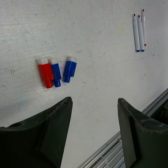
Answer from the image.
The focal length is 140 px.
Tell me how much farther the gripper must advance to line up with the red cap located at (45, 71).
Close to 4.5 centimeters.
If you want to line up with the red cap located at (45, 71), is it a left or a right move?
Left, as far as I can tell.
